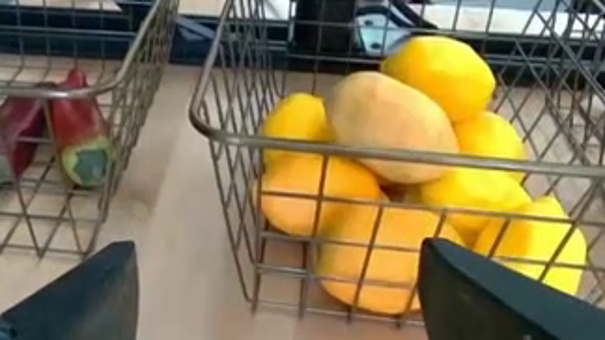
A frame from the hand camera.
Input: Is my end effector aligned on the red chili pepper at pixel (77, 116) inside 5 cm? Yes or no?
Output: No
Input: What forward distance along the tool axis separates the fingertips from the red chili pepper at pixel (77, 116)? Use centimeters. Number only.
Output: 29.8
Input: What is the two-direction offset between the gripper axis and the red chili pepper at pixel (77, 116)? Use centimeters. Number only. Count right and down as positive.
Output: [-10.5, 5.5]
